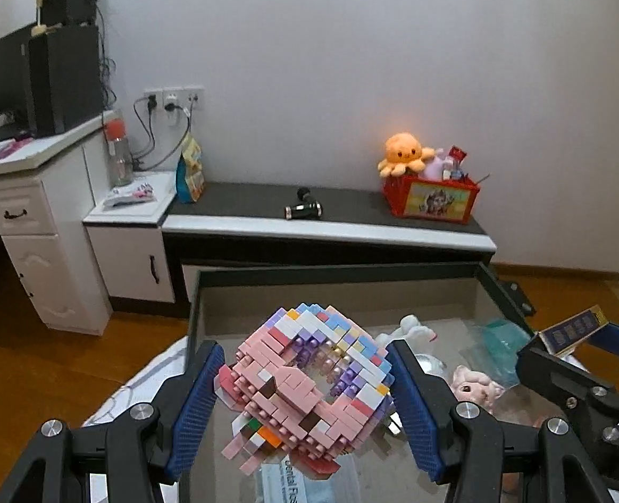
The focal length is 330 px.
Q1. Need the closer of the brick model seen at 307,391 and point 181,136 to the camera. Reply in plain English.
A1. The brick model seen at 307,391 is nearer.

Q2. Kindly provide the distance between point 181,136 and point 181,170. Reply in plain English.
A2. It comes to 20.5cm.

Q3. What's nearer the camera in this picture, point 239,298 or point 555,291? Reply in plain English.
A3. I'd say point 239,298.

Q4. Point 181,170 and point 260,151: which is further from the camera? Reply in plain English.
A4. Probably point 260,151.

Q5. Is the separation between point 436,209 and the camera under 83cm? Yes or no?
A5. no

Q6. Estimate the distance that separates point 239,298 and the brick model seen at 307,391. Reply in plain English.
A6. 19.5cm

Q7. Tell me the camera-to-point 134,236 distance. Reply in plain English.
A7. Maybe 97.4cm.

